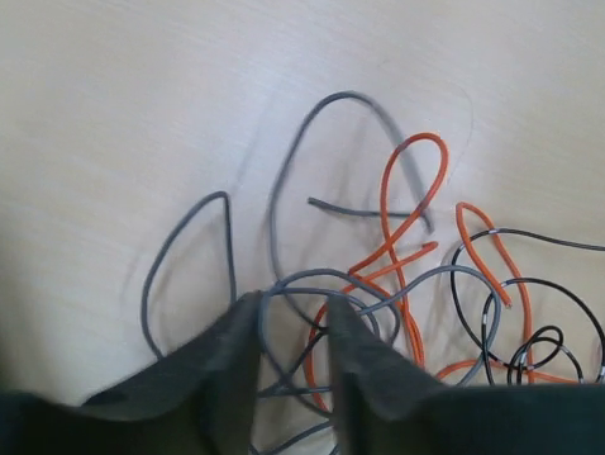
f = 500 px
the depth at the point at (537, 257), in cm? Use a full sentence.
The depth of the point at (537, 257) is 18.0 cm.

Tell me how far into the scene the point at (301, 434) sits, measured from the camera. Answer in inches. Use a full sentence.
From where the picture was taken, the point at (301, 434) is about 6.5 in away.

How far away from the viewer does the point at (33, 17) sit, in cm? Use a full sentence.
The point at (33, 17) lies at roughly 16.2 cm from the camera.

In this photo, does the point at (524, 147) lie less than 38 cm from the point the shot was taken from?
yes

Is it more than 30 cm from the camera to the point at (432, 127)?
no

